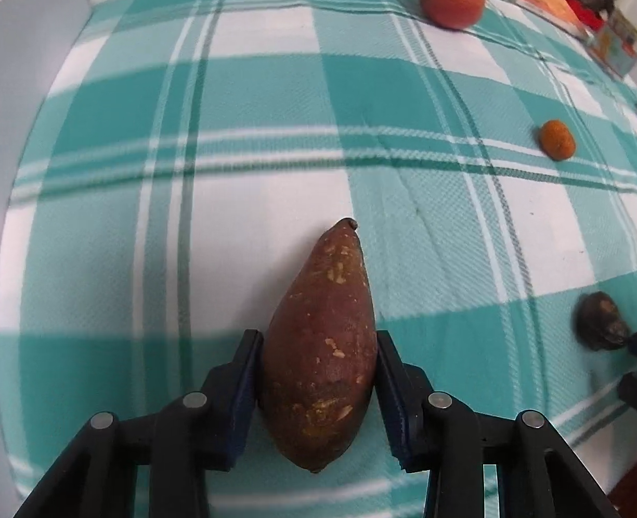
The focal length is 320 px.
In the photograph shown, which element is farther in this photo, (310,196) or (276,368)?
(310,196)

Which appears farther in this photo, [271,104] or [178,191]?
[271,104]

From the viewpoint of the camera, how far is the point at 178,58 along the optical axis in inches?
6.99

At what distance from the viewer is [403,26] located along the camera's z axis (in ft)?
0.721

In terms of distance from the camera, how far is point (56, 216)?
0.132 meters

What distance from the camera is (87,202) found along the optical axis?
137 millimetres

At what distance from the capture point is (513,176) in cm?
17.5

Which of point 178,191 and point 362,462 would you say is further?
point 178,191

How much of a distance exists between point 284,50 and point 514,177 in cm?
17.6

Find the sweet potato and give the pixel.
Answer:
(321,355)

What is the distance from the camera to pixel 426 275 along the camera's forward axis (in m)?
0.145

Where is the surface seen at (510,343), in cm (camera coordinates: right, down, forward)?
(9.8, 4.3, 13.8)

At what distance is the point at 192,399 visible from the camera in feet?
0.253

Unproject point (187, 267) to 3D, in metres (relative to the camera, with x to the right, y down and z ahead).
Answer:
(-0.058, 0.004, 0.134)

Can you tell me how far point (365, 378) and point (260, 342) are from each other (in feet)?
0.130

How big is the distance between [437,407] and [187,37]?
27.1 centimetres

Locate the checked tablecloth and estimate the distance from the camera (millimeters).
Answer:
(266, 119), 164 millimeters

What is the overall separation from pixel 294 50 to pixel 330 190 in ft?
0.388

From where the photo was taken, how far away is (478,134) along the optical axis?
182 mm
